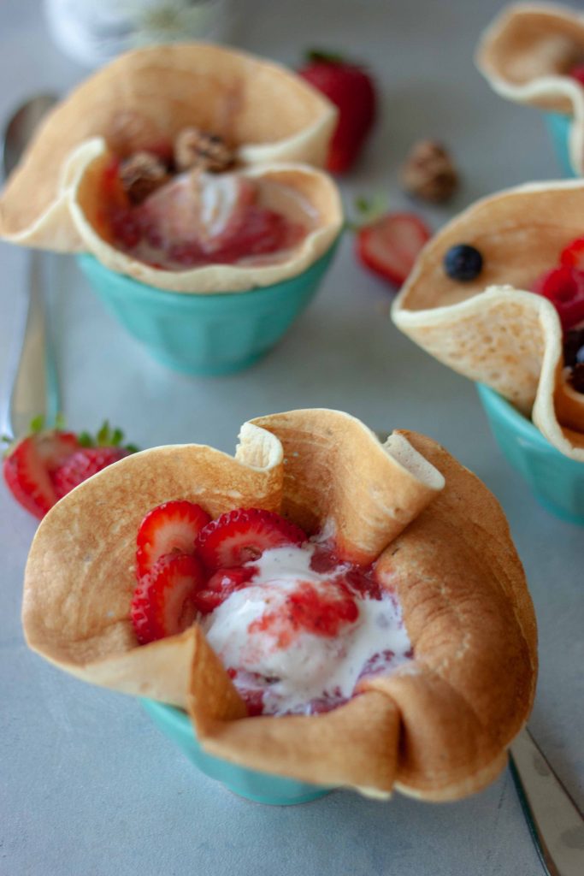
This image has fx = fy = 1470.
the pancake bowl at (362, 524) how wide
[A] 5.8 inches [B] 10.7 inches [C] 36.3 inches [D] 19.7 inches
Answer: A
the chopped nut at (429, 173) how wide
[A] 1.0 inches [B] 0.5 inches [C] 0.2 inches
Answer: A
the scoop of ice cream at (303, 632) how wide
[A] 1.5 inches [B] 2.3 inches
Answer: B
